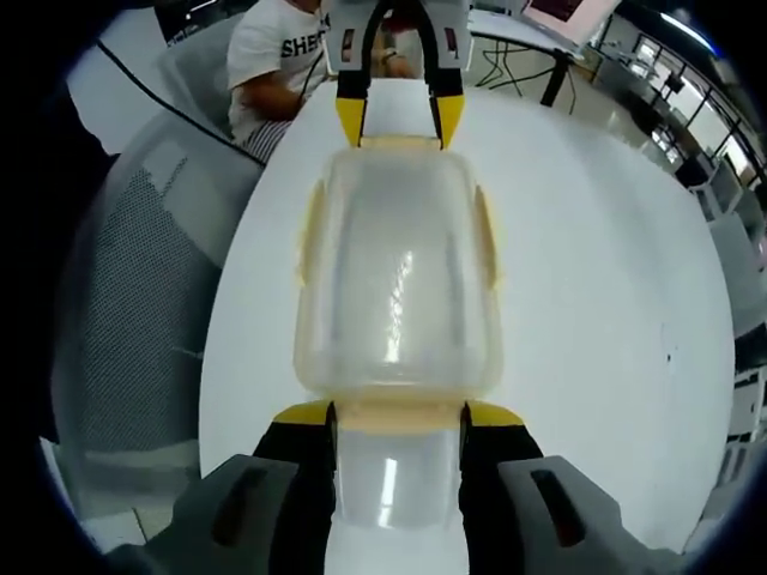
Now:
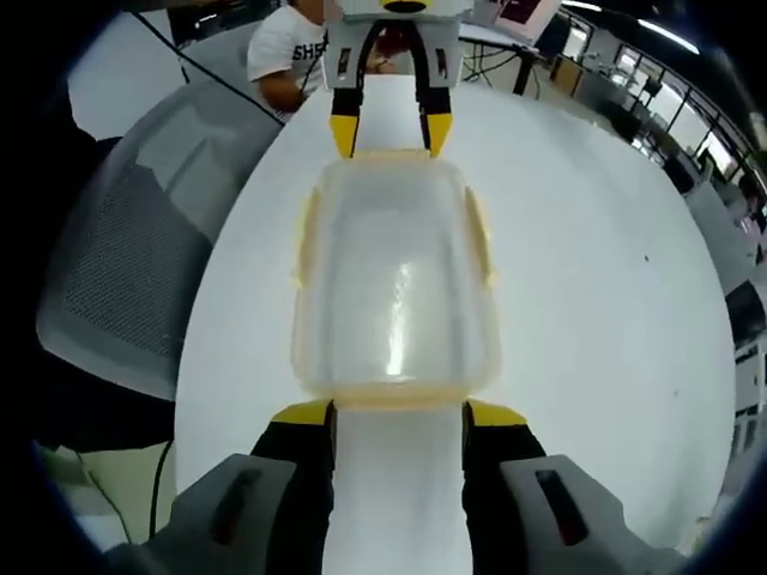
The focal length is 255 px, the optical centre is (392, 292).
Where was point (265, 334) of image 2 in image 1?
hidden
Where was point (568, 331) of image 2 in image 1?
hidden
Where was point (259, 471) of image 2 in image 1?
on the gripper
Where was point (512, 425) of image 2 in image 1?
on the gripper
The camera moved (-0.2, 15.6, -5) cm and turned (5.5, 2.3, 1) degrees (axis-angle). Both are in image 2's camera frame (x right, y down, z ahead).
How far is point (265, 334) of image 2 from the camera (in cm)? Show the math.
In image 1: hidden, so can't triangulate
Depth ~ 19.7 cm
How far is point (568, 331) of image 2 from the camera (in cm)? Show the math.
In image 1: hidden, so can't triangulate
Depth ~ 19.9 cm
